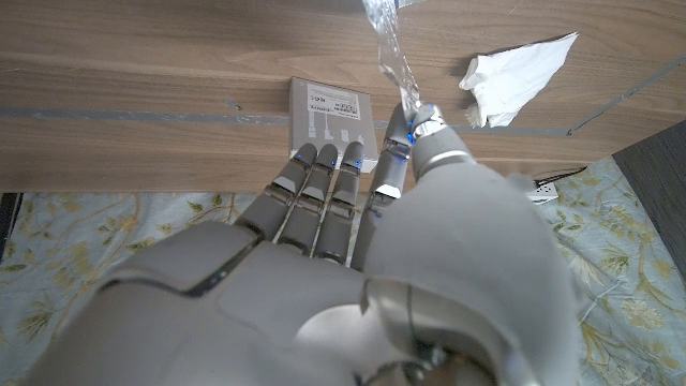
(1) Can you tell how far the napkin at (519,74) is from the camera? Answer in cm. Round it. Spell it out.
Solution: thirty-one centimetres
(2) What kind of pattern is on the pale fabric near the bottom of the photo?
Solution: Leafy, plant-like print
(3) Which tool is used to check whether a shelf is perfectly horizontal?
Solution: A spirit level
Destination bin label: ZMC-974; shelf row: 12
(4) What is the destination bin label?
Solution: The destination bin label is ZMC-974.
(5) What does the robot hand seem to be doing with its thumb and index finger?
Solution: Pinching a clear, shiny strip
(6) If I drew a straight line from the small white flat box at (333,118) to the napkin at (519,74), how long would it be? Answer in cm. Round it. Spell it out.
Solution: twenty-five centimetres
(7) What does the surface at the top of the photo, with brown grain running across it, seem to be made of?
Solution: It seems to be made of wood or a wood-look laminate.
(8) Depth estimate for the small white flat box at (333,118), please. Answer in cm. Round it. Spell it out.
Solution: thirty centimetres
